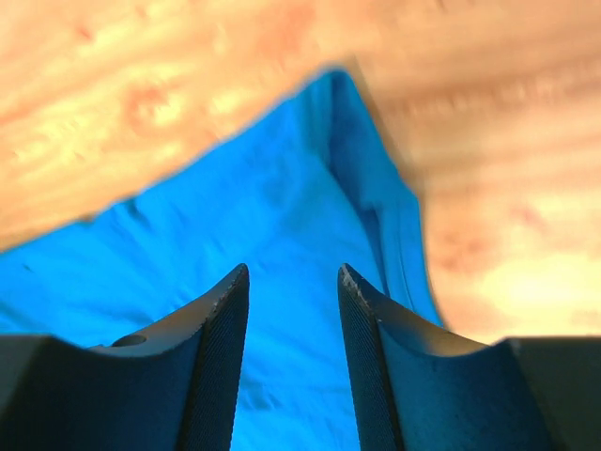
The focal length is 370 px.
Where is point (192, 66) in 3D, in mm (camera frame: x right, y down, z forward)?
(-66, -100, 229)

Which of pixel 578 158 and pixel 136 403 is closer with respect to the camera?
pixel 136 403

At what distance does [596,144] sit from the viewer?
15.6 cm

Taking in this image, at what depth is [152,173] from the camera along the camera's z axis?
0.27 m

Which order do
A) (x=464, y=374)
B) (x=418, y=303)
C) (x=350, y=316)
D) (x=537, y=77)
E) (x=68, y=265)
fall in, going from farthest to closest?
(x=68, y=265) > (x=418, y=303) > (x=537, y=77) > (x=350, y=316) > (x=464, y=374)

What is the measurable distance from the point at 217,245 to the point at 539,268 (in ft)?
0.62

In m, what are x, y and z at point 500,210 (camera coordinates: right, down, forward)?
(0.100, -0.006, 0.178)

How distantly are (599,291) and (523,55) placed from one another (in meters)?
0.12

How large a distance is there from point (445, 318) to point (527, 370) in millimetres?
185

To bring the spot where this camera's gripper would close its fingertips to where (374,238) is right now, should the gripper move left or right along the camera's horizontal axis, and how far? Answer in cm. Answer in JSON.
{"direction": "right", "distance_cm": 4.4}

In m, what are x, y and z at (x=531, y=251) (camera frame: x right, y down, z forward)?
(0.115, 0.013, 0.177)

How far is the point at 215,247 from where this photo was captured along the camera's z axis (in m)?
0.25

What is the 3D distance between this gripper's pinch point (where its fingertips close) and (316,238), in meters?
0.07

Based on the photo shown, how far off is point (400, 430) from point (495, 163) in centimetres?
14.7

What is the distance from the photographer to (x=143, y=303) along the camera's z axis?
0.30m

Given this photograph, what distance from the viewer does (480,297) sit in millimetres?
192

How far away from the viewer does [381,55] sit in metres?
0.18

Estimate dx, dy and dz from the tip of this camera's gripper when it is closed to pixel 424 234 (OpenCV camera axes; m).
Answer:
(0.070, -0.015, 0.047)

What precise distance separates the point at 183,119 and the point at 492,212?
195 millimetres

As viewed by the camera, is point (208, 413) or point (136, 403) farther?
point (208, 413)

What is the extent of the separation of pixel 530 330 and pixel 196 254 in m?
0.21

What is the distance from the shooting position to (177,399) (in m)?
0.06

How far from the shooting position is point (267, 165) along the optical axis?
222mm

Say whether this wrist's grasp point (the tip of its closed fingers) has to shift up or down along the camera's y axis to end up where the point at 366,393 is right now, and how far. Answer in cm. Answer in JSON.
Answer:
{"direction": "down", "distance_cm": 2.2}

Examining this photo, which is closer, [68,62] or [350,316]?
[350,316]

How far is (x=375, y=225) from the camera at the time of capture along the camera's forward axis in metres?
0.20

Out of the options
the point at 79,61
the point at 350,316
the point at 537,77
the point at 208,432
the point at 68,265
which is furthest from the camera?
the point at 68,265
